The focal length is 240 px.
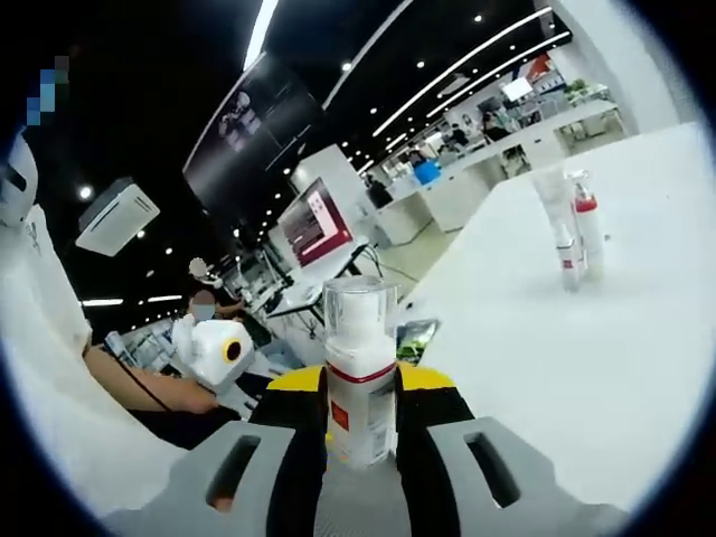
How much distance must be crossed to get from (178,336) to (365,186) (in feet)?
16.00

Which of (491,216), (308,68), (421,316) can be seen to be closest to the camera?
(421,316)

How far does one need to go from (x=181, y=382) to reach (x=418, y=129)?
19.273 feet

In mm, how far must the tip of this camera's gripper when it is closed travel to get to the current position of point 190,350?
188

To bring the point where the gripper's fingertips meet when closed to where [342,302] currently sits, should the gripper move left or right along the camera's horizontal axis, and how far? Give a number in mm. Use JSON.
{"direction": "left", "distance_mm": 18}

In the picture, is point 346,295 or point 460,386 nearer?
point 346,295

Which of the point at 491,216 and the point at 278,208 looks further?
the point at 278,208

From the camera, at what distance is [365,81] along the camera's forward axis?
10.081 feet

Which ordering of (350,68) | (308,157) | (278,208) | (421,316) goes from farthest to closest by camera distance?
(278,208) → (308,157) → (350,68) → (421,316)

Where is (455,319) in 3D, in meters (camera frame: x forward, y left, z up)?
(0.444, -0.194, -0.111)

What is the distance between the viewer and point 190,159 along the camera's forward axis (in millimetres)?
688

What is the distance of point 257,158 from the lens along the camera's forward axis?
0.64 metres

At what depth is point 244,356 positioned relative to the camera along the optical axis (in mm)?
222

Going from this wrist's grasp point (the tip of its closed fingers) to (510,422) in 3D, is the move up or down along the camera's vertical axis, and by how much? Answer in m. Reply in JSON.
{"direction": "down", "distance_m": 0.130}

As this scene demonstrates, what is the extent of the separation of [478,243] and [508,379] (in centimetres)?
51.0

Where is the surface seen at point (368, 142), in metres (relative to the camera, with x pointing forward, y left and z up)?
(4.937, -0.197, 2.802)

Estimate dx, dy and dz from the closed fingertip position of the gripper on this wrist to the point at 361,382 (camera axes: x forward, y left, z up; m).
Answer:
(-0.035, 0.010, 0.005)

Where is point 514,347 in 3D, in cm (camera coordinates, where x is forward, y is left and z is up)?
(28.6, -23.1, -12.4)

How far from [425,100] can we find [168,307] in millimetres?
7702

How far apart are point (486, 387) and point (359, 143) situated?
217.95 inches

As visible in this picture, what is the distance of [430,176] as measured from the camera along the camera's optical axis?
292.4cm

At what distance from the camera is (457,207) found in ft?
9.08

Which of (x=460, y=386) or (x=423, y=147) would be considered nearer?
(x=460, y=386)

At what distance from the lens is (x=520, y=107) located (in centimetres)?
310.8

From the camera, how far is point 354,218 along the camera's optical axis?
4702mm

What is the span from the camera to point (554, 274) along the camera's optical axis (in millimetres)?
336
